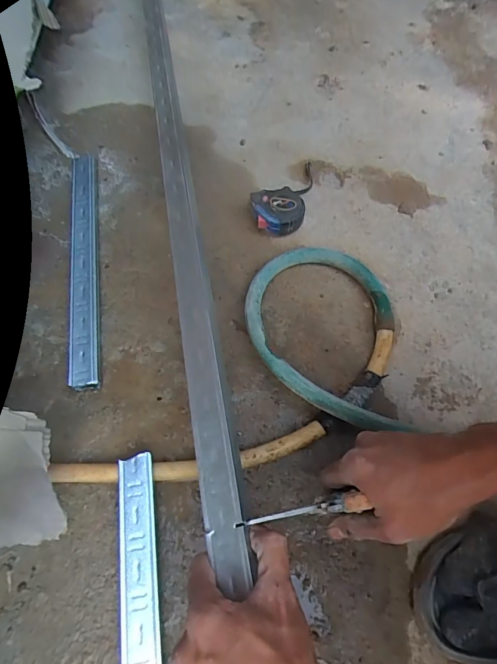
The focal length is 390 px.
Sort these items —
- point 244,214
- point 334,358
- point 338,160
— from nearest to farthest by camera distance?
point 334,358, point 244,214, point 338,160

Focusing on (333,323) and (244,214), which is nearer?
(333,323)

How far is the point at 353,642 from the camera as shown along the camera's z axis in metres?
0.371

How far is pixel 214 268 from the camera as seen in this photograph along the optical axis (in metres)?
0.567

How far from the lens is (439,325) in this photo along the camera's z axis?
0.522 meters

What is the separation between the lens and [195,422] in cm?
35.8

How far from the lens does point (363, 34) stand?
87.3cm

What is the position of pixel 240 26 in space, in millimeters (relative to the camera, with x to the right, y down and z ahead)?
(-19, -707, 914)

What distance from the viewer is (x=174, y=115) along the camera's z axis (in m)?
0.596

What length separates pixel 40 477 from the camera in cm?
36.1

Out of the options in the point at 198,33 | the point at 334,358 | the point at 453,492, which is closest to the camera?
the point at 453,492

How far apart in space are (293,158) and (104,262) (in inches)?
14.16

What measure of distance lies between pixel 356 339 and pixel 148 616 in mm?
368

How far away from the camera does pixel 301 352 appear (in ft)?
1.648

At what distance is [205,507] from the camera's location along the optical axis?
321mm

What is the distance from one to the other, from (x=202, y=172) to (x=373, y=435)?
0.498 m

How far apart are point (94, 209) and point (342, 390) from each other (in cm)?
46.0

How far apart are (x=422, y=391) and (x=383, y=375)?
0.053 meters

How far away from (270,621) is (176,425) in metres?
0.248

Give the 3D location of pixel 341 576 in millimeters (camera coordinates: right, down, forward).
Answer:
(93, 244, 393)

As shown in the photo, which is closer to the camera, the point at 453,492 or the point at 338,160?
the point at 453,492

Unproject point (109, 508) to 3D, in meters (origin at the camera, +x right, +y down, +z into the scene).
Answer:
(-0.148, 0.188, 0.421)

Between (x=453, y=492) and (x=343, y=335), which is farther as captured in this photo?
(x=343, y=335)
